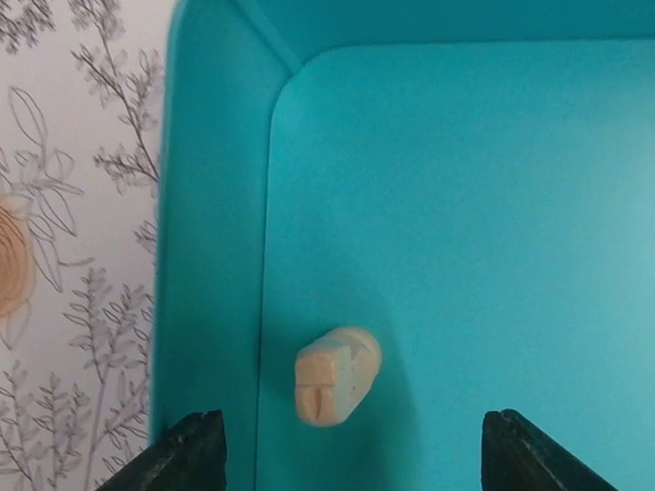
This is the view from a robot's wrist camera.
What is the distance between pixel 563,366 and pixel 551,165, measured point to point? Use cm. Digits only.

4.9

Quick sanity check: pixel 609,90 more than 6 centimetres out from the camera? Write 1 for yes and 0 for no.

1

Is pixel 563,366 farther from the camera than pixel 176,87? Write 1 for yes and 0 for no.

1

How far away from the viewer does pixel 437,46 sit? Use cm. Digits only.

13.5

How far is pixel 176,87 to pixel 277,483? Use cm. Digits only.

10.3

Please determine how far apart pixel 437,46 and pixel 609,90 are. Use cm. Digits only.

4.3

